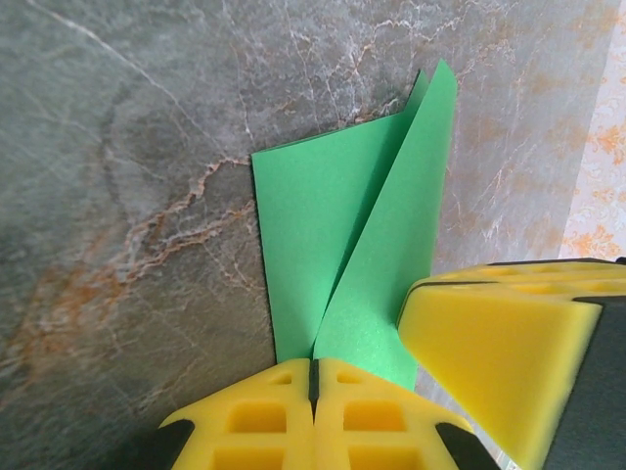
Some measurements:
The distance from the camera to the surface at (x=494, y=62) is 154 mm.
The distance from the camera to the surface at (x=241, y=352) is 78 mm.
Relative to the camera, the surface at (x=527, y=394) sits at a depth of 74 mm.
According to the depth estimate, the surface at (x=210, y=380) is 73 mm from the camera.
